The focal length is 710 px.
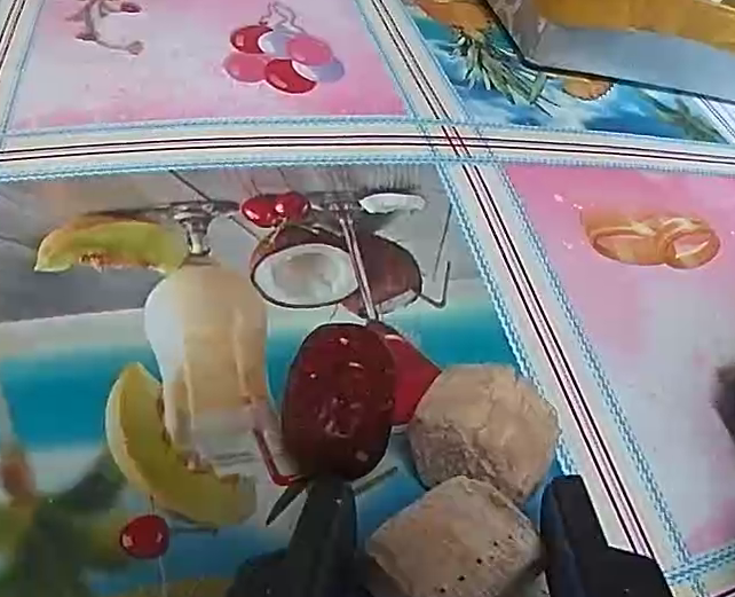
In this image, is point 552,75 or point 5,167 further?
point 552,75

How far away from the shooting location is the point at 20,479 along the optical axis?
121 millimetres

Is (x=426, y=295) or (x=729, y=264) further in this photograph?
(x=729, y=264)

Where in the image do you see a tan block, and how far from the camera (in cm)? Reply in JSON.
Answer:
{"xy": [453, 560], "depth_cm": 10.4}

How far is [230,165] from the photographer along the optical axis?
18.8cm

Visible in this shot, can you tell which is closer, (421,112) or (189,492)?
(189,492)

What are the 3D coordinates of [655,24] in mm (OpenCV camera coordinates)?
(111, -109, 245)

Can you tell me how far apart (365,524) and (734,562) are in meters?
0.086

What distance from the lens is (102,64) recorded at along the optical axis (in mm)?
211

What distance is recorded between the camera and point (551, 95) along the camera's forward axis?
0.252m

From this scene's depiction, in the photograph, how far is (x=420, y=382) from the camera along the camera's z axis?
15.5 cm

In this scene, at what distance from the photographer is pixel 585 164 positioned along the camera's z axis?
22.4 centimetres

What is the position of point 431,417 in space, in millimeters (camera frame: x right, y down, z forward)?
(11, 22, 127)

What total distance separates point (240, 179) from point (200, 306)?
44mm

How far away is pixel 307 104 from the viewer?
0.213m

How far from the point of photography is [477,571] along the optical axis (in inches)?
4.07

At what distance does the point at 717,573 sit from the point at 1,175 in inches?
7.99

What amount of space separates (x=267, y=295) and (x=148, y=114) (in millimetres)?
77
